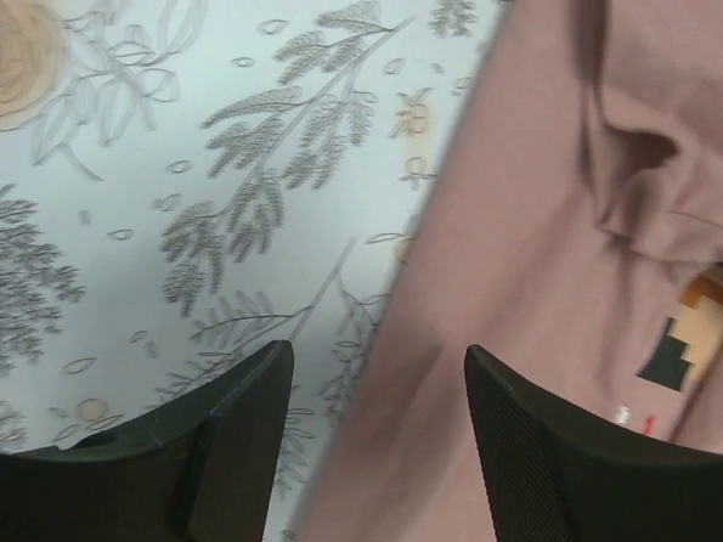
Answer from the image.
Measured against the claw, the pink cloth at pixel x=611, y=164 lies right.
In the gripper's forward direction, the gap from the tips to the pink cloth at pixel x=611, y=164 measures 66 mm.
